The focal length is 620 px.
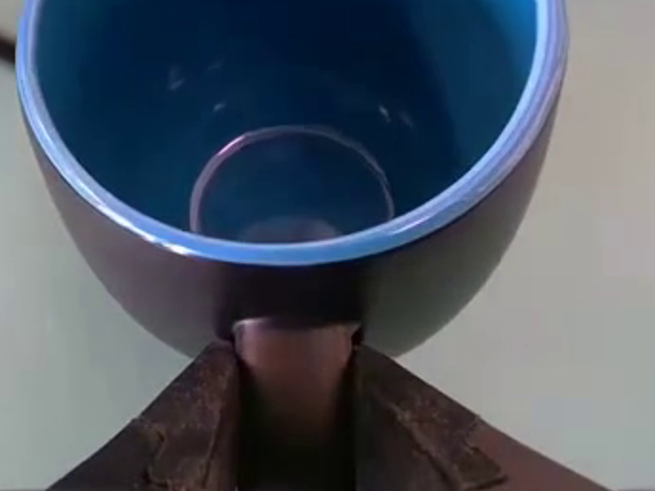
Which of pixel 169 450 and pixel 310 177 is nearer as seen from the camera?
pixel 169 450

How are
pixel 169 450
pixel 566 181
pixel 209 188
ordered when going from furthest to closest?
pixel 566 181, pixel 209 188, pixel 169 450

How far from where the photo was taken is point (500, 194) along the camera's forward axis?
95 millimetres

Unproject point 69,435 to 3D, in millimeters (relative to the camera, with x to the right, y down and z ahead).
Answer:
(-82, 60, 183)

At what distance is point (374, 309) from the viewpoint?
0.324 feet

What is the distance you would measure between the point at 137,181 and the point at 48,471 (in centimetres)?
10.8

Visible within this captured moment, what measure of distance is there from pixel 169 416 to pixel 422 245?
42mm

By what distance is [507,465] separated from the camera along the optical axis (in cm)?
6.7

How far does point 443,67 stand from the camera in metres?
0.134

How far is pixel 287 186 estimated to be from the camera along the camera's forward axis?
0.152 metres

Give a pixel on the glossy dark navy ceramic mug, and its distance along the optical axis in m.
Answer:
(289, 198), 0.151 m

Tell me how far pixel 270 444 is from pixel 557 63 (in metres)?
0.072

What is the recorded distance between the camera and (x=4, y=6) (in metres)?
0.216

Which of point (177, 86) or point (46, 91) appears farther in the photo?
point (177, 86)

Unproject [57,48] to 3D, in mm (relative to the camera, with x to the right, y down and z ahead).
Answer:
(-48, -35, 104)

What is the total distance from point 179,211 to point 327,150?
0.040m

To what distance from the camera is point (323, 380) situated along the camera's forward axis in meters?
0.094

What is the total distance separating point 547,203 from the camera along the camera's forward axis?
0.754 feet
